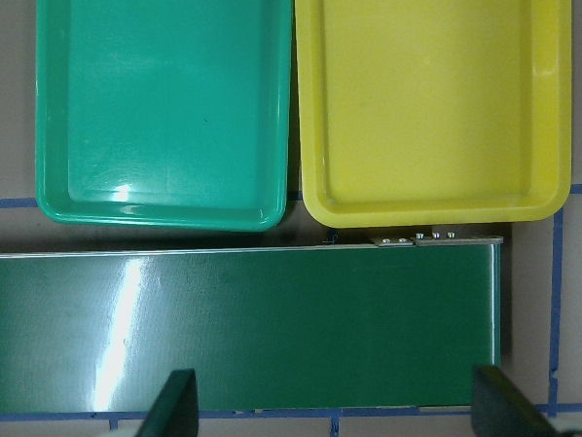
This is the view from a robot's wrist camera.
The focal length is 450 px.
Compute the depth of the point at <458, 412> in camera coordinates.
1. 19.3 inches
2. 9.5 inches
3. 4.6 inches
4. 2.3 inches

1

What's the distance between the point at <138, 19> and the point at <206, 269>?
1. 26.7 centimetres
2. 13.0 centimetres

1

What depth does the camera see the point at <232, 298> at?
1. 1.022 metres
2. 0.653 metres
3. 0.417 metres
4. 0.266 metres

3

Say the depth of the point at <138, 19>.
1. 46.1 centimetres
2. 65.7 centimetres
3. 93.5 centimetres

1

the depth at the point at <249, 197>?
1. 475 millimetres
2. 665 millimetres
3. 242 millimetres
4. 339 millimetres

1

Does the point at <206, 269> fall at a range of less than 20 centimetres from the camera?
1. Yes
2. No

2

